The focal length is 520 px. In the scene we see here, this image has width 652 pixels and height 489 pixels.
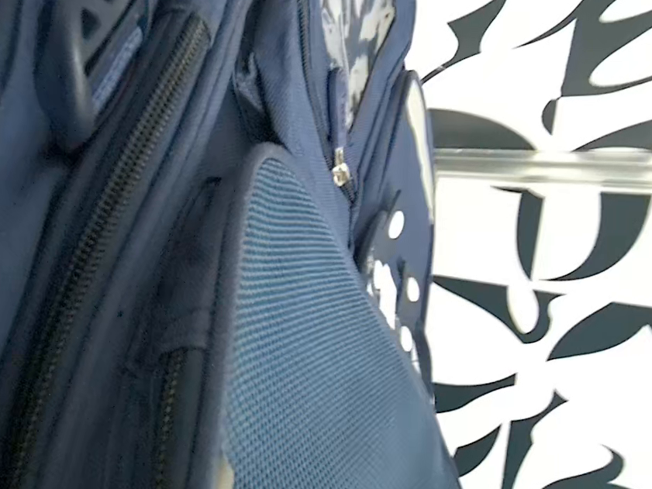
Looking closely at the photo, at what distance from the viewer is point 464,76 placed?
64.3cm

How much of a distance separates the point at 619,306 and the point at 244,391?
0.742 meters

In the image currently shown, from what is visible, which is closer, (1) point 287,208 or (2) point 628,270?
(1) point 287,208

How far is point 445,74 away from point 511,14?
0.361ft

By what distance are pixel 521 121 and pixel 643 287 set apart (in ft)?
0.791

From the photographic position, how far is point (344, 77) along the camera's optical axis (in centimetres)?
23.3

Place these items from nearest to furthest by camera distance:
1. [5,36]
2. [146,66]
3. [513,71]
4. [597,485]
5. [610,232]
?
[5,36] → [146,66] → [513,71] → [597,485] → [610,232]

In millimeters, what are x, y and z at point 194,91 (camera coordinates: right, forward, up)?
(-30, 117, 32)

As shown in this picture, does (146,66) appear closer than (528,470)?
Yes

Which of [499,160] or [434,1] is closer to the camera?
[434,1]

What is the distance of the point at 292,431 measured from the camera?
14.1 centimetres

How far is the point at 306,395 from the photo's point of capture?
0.488 feet

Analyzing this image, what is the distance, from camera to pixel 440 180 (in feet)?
2.826

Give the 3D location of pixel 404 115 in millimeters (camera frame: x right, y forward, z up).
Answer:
(39, 334, 69)

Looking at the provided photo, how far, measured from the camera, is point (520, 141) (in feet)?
2.573

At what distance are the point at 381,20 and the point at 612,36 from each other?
362 mm

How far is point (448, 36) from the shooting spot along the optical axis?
0.572m

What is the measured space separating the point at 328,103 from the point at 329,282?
7.9 centimetres

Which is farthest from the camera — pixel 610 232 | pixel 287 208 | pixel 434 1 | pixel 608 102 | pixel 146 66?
pixel 610 232

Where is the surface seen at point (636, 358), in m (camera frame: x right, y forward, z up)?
(0.352, 0.750, -0.133)

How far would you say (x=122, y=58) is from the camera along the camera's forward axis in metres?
0.100

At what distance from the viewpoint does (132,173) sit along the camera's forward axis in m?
0.098

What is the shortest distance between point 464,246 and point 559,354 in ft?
0.569
